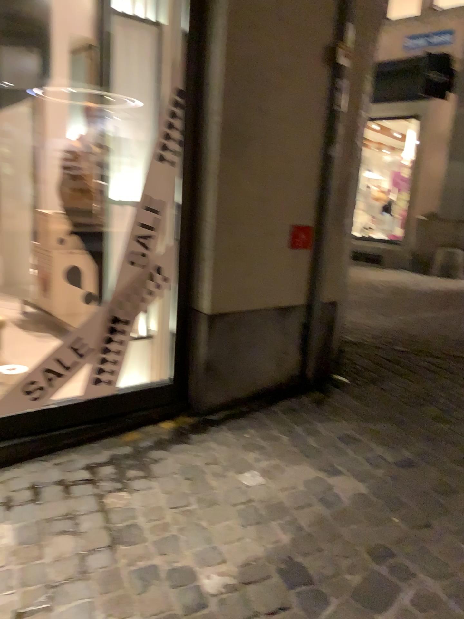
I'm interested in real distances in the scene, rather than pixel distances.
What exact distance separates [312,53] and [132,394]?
1.88 meters

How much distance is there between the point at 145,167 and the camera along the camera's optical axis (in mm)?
2268

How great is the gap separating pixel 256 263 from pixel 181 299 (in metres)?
0.43

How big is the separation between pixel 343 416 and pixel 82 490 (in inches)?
49.5

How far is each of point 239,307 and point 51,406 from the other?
1.00m

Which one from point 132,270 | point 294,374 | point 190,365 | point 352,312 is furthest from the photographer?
point 352,312

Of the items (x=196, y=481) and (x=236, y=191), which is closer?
(x=196, y=481)

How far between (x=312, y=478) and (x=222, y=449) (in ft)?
1.36

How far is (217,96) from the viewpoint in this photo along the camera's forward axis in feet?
7.37

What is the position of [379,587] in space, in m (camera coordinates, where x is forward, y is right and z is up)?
(1.53, 0.44, -0.85)

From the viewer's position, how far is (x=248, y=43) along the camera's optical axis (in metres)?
2.30

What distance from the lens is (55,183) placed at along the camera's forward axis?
412 cm

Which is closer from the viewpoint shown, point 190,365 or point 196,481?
point 196,481

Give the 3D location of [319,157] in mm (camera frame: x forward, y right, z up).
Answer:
(2701, 462, 765)

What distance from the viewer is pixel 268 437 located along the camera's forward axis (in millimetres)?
2330

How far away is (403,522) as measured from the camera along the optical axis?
70.3 inches

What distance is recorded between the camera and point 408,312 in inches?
173

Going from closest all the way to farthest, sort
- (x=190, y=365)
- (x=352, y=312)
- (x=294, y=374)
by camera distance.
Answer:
(x=190, y=365), (x=294, y=374), (x=352, y=312)

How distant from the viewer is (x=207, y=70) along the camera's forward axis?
2207 millimetres

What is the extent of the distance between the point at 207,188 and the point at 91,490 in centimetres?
135

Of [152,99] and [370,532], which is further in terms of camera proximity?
[152,99]

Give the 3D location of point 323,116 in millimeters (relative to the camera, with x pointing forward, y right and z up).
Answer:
(2656, 480, 964)

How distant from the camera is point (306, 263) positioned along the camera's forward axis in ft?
9.25
